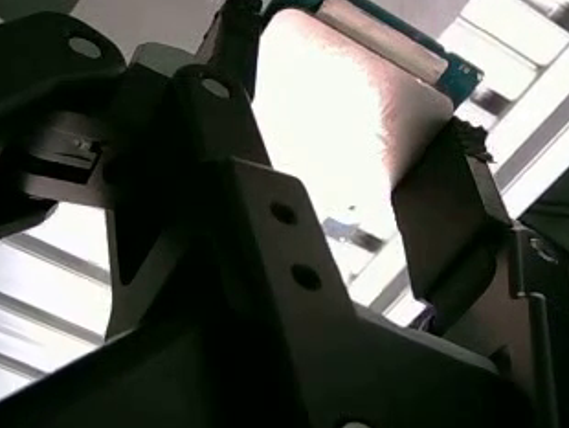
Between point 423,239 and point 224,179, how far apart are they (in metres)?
0.064

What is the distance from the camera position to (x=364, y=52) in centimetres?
13.7

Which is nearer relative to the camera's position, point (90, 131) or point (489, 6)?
point (90, 131)

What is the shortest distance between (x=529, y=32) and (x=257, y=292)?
0.203 meters

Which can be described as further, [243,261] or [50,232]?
[50,232]

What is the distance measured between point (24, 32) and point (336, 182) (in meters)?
0.075

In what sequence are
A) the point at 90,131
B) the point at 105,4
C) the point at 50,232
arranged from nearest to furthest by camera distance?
the point at 90,131 < the point at 105,4 < the point at 50,232

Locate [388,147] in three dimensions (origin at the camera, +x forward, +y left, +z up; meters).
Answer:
(0.150, -0.021, 0.014)

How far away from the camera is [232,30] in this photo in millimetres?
129

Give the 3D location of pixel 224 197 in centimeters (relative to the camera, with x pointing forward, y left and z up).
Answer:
(8.6, 0.7, 0.2)

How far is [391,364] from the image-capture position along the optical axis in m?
0.082

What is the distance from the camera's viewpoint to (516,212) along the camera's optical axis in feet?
0.953

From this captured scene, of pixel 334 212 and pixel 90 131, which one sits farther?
pixel 334 212

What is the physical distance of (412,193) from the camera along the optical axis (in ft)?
0.498

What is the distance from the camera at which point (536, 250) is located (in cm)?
11.8

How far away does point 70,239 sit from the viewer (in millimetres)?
315

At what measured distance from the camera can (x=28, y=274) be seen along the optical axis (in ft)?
1.076

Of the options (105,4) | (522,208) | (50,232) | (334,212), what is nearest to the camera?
(334,212)

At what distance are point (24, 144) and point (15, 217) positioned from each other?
0.034ft

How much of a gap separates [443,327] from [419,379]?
43mm

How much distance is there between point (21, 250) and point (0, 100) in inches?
9.70

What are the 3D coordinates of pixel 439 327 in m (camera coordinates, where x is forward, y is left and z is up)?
(0.124, -0.026, -0.019)

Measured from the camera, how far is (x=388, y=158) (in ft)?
0.498
